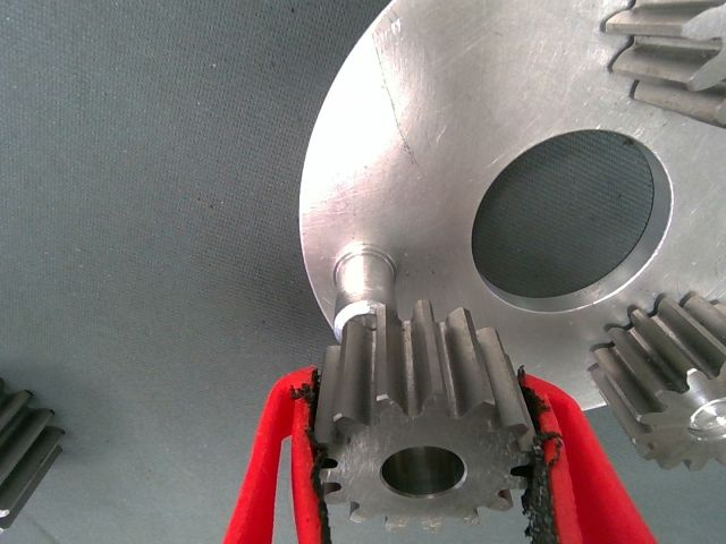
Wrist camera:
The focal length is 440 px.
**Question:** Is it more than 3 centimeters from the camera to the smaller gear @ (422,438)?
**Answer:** Yep

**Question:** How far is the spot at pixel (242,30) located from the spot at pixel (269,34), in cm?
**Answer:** 0.6

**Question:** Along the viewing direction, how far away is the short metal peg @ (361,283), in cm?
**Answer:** 10.7

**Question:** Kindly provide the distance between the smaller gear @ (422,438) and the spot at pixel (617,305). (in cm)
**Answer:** 8.6

